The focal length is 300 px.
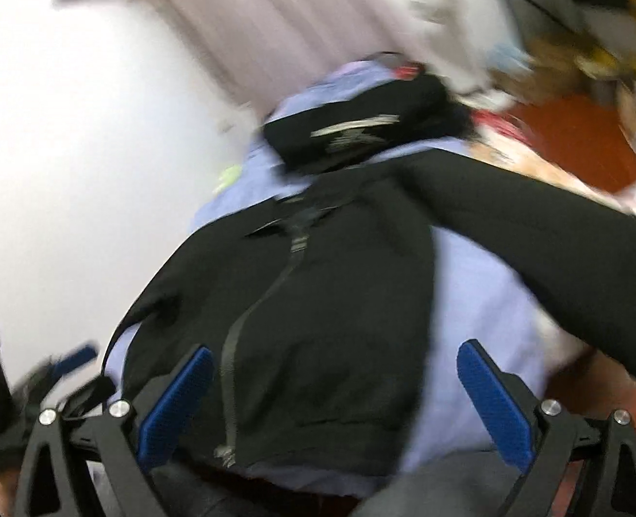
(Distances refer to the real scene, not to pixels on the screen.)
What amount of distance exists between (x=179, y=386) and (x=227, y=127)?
193.1 centimetres

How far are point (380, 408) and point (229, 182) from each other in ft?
4.51

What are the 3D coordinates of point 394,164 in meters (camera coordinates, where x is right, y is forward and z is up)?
(0.135, 0.501, 0.168)

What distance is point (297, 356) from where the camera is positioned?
30.6cm

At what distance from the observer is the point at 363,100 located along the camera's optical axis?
26.05 inches

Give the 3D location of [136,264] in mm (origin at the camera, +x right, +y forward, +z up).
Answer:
(-666, 942, -18)

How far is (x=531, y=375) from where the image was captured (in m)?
0.19

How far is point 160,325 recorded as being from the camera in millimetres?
533

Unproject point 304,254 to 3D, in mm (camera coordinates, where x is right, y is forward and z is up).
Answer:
(-24, 524, 7)

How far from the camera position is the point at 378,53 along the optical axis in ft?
4.97

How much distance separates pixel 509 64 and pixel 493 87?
298 mm

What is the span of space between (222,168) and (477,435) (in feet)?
5.44

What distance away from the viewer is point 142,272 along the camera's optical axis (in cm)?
95.5

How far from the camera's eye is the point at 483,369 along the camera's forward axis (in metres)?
0.09

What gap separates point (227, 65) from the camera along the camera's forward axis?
1.63 meters

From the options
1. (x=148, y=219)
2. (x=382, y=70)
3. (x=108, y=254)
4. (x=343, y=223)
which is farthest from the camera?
(x=382, y=70)

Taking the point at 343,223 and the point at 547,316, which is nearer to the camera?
the point at 547,316

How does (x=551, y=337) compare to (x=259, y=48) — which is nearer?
(x=551, y=337)

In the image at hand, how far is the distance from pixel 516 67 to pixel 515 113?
1.054ft

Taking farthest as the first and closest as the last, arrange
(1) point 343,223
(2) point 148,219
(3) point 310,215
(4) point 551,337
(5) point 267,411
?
(2) point 148,219, (3) point 310,215, (1) point 343,223, (5) point 267,411, (4) point 551,337

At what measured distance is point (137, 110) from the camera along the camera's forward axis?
110.9 cm

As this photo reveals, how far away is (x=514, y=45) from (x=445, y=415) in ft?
6.90

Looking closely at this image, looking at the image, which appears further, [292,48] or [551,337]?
[292,48]
